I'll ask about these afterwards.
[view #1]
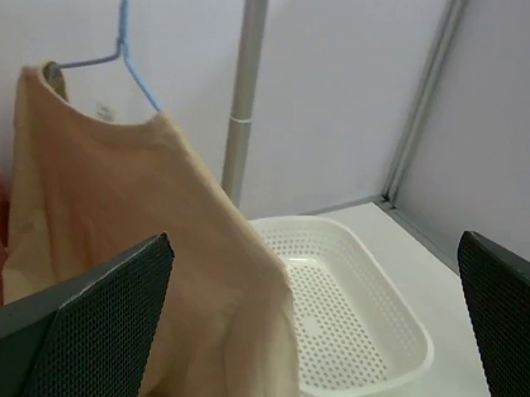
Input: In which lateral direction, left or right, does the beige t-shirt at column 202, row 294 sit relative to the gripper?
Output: left
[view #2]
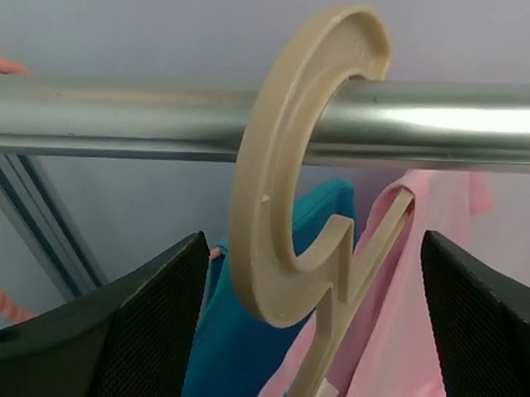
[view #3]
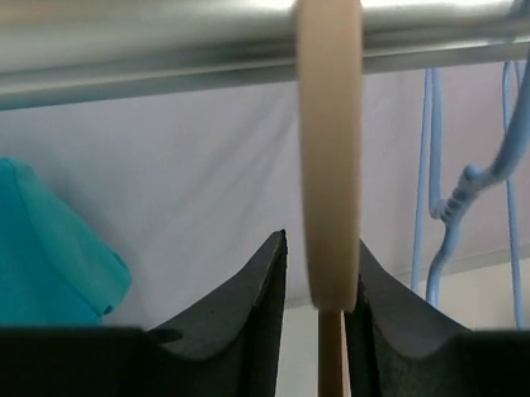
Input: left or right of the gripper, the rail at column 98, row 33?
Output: left
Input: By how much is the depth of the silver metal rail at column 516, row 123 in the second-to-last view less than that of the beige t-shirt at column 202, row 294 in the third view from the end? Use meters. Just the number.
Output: 0.275
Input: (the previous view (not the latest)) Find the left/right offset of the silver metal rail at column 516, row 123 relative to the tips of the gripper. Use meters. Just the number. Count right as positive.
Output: 0.043
